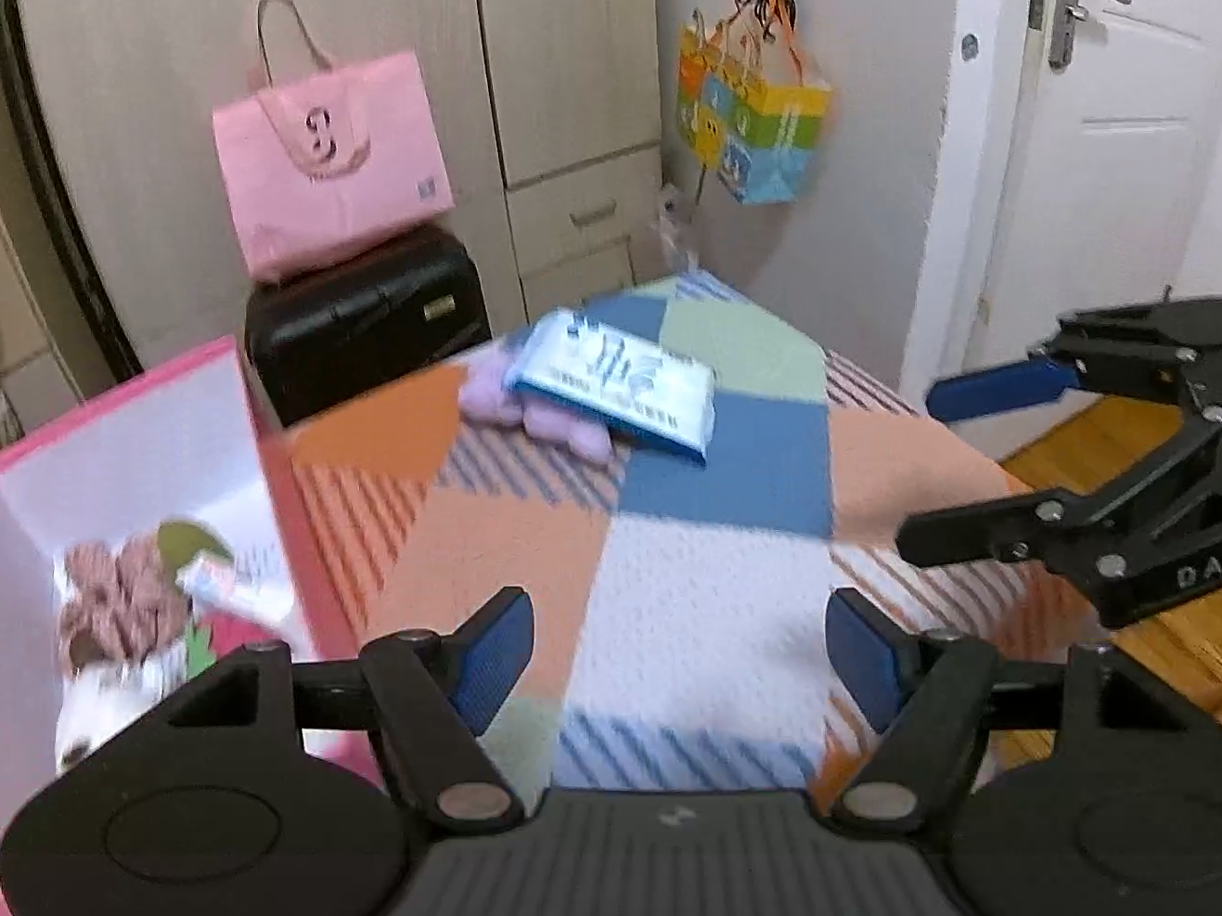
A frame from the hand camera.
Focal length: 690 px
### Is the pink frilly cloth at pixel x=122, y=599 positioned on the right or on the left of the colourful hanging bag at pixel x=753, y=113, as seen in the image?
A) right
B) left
B)

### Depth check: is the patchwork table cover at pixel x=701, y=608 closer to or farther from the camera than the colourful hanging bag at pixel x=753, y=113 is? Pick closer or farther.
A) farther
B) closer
B)

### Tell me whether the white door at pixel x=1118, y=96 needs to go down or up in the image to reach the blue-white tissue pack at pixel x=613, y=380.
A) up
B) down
B)

